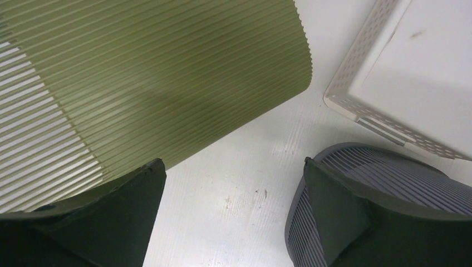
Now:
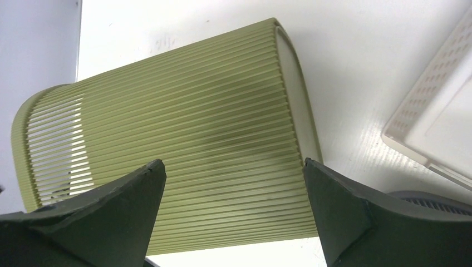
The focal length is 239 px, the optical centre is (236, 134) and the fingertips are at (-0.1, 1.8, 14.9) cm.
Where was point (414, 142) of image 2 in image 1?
[355, 91]
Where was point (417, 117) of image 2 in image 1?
[355, 73]
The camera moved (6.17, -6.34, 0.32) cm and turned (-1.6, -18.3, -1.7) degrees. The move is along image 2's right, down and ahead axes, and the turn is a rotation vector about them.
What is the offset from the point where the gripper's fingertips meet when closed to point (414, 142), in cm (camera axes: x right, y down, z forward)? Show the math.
In image 1: (355, 91)
Lens distortion: small
Corrected for the turn = (355, 91) rotated by (1.6, 18.3, 1.7) degrees = (476, 78)
Disparity in y = 78 − 142 = -64 px
Pixels from centre = 78 − 134 = -56 px
Depth = (focal length × move down − pixels from centre × move ahead) ÷ disparity = (239 × (-6.34) − (-56) × 0.32) ÷ (-64) = (-1515.26 − (-17.92)) ÷ (-64) = -1497.34 ÷ (-64) = 23.4 cm
Right of the camera ≈ 17.7 cm
Down from the camera ≈ 0.8 cm
From the fingertips = (right, down, depth) − fingertips = (17.7, 0.8, 23.4) − (-0.1, 1.8, 14.9) = (17.8, -1.0, 8.5) cm
Between the fingers? no
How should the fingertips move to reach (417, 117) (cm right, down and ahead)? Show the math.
In image 1: (355, 73)
Lens distortion: small
Corrected for the turn = (355, 73) rotated by (1.6, 18.3, 1.7) degrees = (478, 54)
Disparity in y = 54 − 117 = -63 px
Pixels from centre = 54 − 134 = -80 px
Depth = (focal length × move down − pixels from centre × move ahead) ÷ disparity = (239 × (-6.34) − (-80) × 0.32) ÷ (-63) = (-1515.26 − (-25.6)) ÷ (-63) = -1489.66 ÷ (-63) = 23.6 cm
Right of the camera ≈ 18.1 cm
Down from the camera ≈ -1.7 cm
From the fingertips = (right, down, depth) − fingertips = (18.1, -1.7, 23.6) − (-0.1, 1.8, 14.9) = (18.2, -3.5, 8.7) cm
Between the fingers? no
